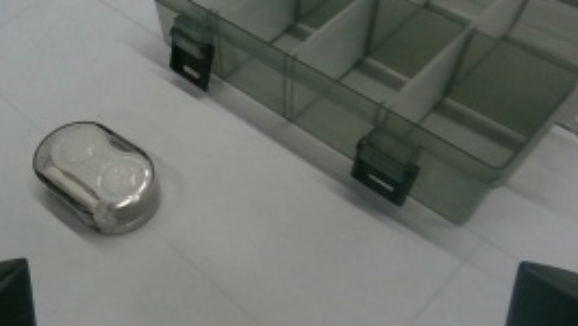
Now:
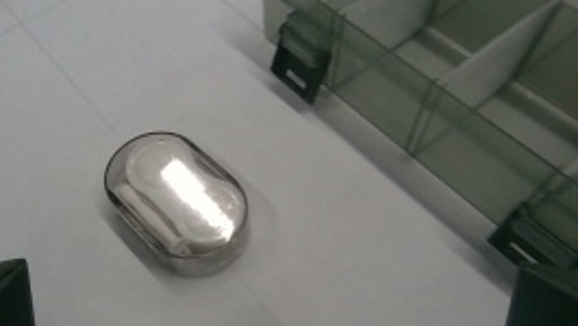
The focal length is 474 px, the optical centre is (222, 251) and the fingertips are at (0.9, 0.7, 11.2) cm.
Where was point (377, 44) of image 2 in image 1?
[247, 34]
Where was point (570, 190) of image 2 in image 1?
[391, 119]
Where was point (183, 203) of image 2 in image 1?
[101, 174]
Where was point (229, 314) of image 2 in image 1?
[148, 260]
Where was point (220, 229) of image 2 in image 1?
[133, 190]
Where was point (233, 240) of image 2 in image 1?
[144, 197]
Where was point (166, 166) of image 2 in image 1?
[85, 148]
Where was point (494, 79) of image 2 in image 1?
[346, 53]
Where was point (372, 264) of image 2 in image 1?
[263, 206]
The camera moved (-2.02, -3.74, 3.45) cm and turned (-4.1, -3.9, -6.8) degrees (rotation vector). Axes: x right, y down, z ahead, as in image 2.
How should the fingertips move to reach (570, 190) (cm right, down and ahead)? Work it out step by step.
Match in image 1: (391, 119)
Lens distortion: small
Corrected for the turn = (391, 119) rotated by (4.1, 3.9, 6.8) degrees = (450, 102)
Parallax in x = 450 - 570 = -120 px
Pixels from centre = 450 - 222 = 228 px
Depth = (focal length * move right - pixels from centre * move ahead) / parallax = (474 * (-2.02) - 228 * 3.45) / (-120) = (-957.48 - 786.6) / (-120) = -1744.08 / (-120) = 14.5 cm
Right of the camera = (x - centre x) * depth / focal length = (570 - 222) * 14.5 / 474 = 10.6 cm
Down from the camera = (y - centre y) * depth / focal length = (190 - 251) * 14.5 / 474 = -1.9 cm
From the fingertips = (right, down, depth) - fingertips = (10.6, -1.9, 14.5) - (0.9, 0.7, 11.2) = (9.7, -2.6, 3.3) cm
Is that point where the fingertips would close? no
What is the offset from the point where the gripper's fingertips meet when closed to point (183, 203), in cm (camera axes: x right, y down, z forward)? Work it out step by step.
Match in image 1: (101, 174)
Lens distortion: small
Corrected for the turn = (101, 174) rotated by (4.1, 3.9, 6.8) degrees = (145, 128)
Parallax in y = 128 - 203 = -75 px
Pixels from centre = 128 - 251 = -123 px
Depth = (focal length * move down - pixels from centre * move ahead) / parallax = (474 * (-3.74) - (-123) * 3.45) / (-75) = (-1772.76 - (-424.35)) / (-75) = -1348.41 / (-75) = 18.0 cm
Right of the camera = (x - centre x) * depth / focal length = (183 - 222) * 18.0 / 474 = -1.5 cm
Down from the camera = (y - centre y) * depth / focal length = (203 - 251) * 18.0 / 474 = -1.8 cm
From the fingertips = (right, down, depth) - fingertips = (-1.5, -1.8, 18.0) - (0.9, 0.7, 11.2) = (-2.4, -2.5, 6.8) cm
Is that point where the fingertips would close? no
